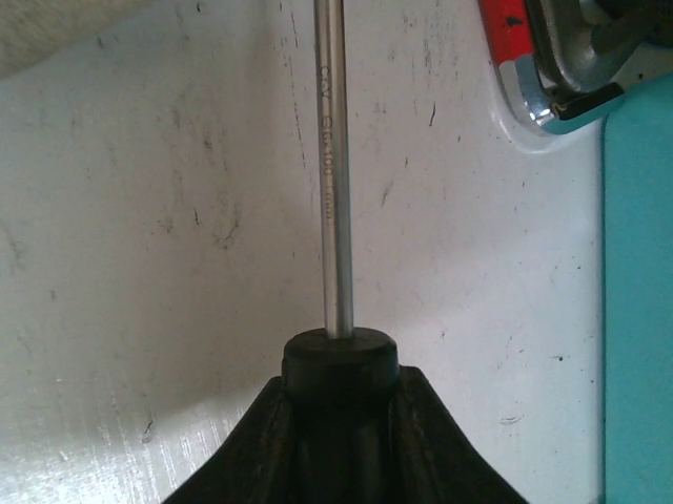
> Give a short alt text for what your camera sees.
Screwdriver over a scuffed white surface
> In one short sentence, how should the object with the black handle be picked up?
Grip it firmly by the black handle and keep the tip pointed away from people.
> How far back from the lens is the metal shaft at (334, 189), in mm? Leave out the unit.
83
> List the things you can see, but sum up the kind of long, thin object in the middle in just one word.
Screwdriver
